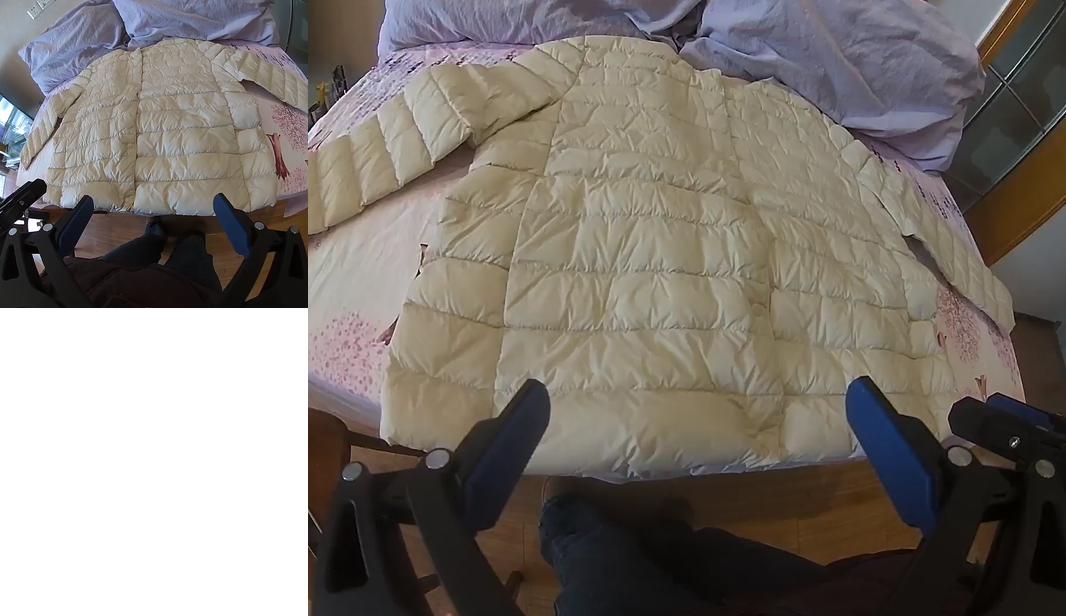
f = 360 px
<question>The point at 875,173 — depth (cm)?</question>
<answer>Around 46.6 cm.</answer>
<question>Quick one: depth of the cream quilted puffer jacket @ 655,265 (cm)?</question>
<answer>Around 26.5 cm.</answer>
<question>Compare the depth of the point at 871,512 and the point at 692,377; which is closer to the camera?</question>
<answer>The point at 692,377.</answer>
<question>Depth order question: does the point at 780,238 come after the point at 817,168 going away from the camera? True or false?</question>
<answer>False.</answer>
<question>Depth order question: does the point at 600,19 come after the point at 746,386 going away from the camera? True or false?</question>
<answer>True.</answer>
